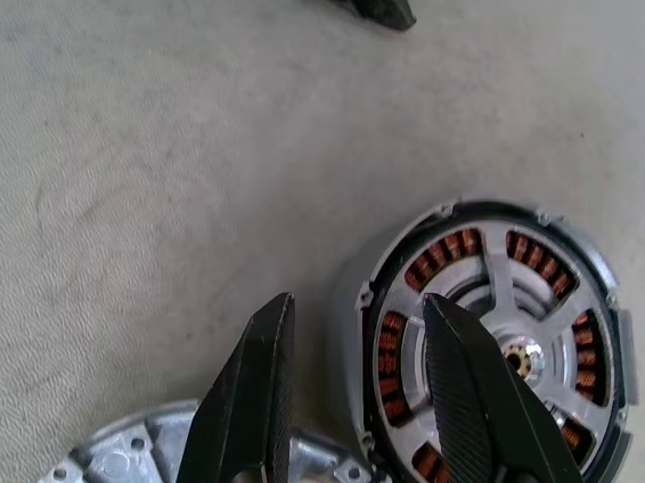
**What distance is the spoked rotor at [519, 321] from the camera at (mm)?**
112

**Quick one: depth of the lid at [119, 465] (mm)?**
88

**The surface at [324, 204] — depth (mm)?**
145

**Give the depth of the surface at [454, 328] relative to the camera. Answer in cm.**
8.3

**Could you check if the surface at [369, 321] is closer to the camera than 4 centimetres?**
no

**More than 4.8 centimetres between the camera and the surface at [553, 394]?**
yes

